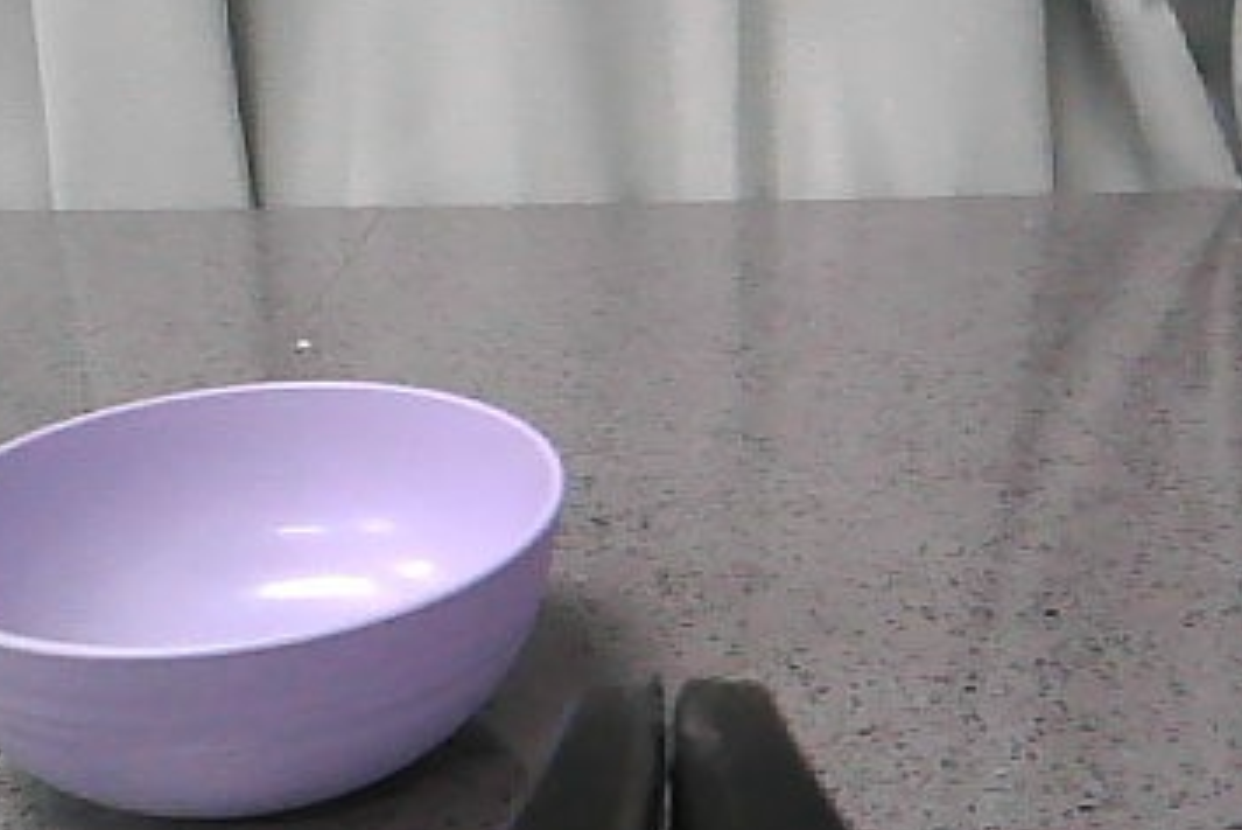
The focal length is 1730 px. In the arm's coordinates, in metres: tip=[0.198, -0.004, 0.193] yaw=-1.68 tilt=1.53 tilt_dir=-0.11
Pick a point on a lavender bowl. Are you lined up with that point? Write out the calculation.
Lavender bowl: pixel (229, 600)
Going straight down, the gripper lands: below the image
Gap right in the image ≈ -0.105 m
Gap up in the image ≈ 0.254 m
Image right, in the arm's axes = (cos(yaw), sin(yaw)) = (cos(-1.68), sin(-1.68)) = (-0.109, -0.994)
Image up, in the arm's axes = (-sin(yaw), cos(yaw)) = (0.994, -0.109)
Move = gap right × image right + gap up × image up = -0.105 × (-0.109, -0.994) + 0.254 × (0.994, -0.109) = (0.264, 0.077) m
Target = tip + move = (0.198, -0.004) + (0.264, 0.077) = (0.462, 0.073) m
Length of the move = √(0.264² + 0.077²) = 0.275 m
Lined up (within 0.02 m)? 0.275 ≥ 0.02, so no
